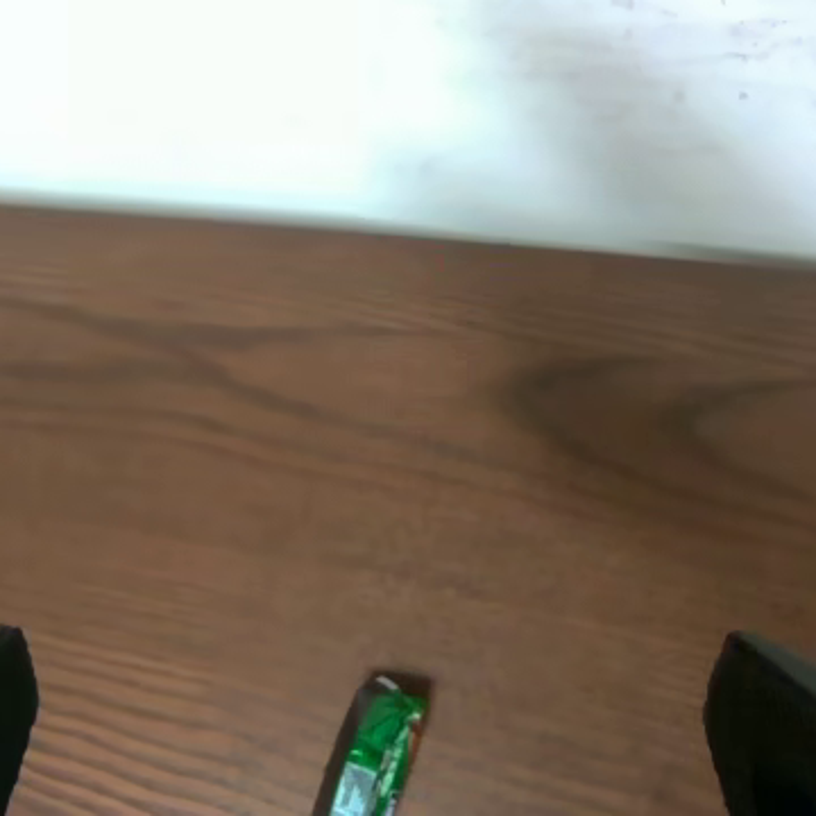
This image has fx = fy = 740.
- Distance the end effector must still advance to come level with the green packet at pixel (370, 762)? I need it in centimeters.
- roughly 14.9 centimeters
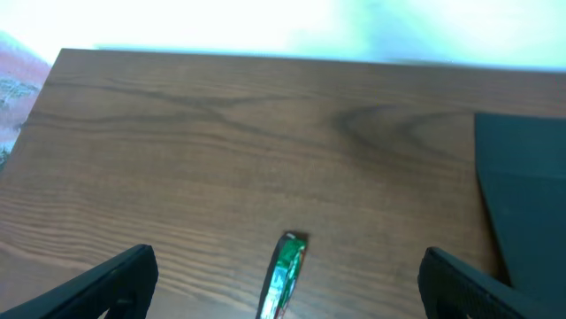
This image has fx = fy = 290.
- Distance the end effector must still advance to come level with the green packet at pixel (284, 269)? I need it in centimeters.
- roughly 16.1 centimeters
